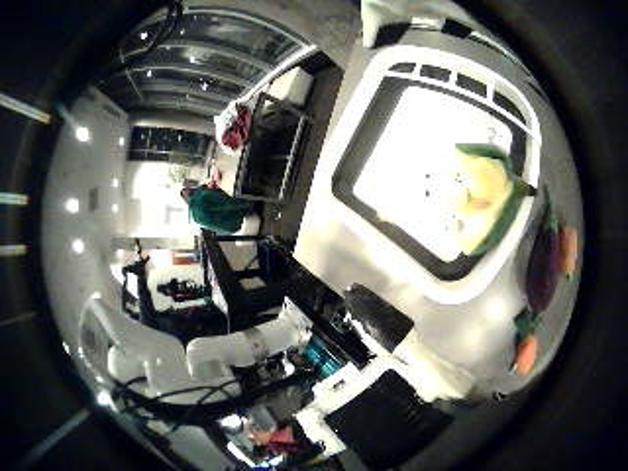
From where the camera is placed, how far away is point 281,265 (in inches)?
53.30

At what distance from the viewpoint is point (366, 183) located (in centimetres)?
30.5

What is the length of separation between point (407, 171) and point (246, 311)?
2.273ft

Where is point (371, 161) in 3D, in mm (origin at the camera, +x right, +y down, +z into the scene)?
(131, -155, 290)

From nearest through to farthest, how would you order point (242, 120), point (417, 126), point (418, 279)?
point (418, 279) → point (417, 126) → point (242, 120)

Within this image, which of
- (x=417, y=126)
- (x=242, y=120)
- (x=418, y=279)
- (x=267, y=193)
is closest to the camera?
(x=418, y=279)

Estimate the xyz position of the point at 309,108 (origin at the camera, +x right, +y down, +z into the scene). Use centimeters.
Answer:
(-3.4, -149.6, 145.1)

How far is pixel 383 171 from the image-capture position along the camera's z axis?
276 mm

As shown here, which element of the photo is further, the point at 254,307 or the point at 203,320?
the point at 203,320

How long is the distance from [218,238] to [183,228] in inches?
260.93

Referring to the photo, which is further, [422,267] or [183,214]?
[183,214]

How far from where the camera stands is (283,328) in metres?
0.385

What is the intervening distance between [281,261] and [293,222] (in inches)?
18.89

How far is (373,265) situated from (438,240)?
0.155m

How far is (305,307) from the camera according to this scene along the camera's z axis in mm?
440

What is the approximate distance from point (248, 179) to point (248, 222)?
98.2 cm

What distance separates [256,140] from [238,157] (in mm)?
1651

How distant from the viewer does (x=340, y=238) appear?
0.388m

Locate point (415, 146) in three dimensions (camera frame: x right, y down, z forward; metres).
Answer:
(0.201, -0.168, 0.223)

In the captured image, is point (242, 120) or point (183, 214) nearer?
point (242, 120)

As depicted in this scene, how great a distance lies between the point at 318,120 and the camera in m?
1.356

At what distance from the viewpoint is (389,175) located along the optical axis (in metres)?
0.268

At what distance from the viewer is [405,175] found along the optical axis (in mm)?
245
